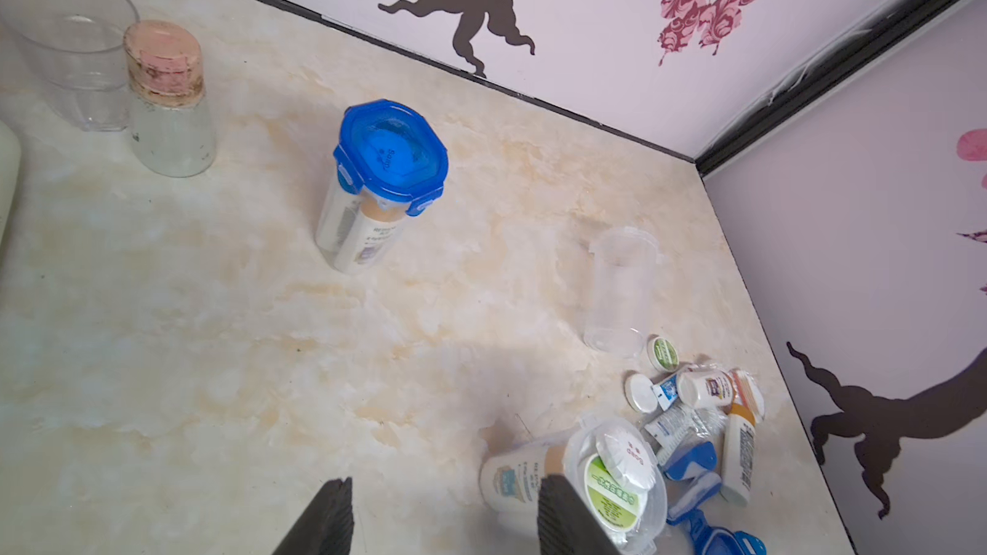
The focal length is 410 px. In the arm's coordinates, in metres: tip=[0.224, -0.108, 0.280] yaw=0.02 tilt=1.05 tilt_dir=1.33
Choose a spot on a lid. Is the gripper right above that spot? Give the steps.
Lid: at (393, 157)
Going straight down, the gripper lands at: (293, 517)
Gap right in the picture ≈ 0.015 m
Gap up in the picture ≈ 0.216 m
Picture right, in the arm's axes = (cos(yaw), sin(yaw)) = (cos(0.02), sin(0.02)) = (1.000, 0.020)
Picture up, in the arm's axes = (-sin(yaw), cos(yaw)) = (-0.020, 1.000)
Move = gap right × picture right + gap up × picture up = 0.015 × (1.000, 0.020) + 0.216 × (-0.020, 1.000) = (0.011, 0.216) m
New position = tip + move = (0.224, -0.108) + (0.011, 0.216) = (0.235, 0.108) m
Length of the move = √(0.011² + 0.216²) = 0.216 m
Lined up (within 0.02 m)? 0.216 ≥ 0.02, so no
